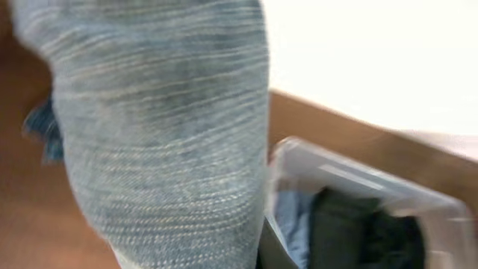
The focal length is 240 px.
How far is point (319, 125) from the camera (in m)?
0.630
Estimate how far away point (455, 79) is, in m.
0.498
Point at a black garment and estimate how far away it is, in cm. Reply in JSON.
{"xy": [362, 239], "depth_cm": 46.1}
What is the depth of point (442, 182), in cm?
64.8
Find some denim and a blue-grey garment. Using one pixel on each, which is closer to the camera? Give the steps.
Denim: pixel (40, 124), depth ≈ 43.3 cm
Blue-grey garment: pixel (294, 201), depth ≈ 49.0 cm
Depths: 43.3 < 49.0
Answer: denim
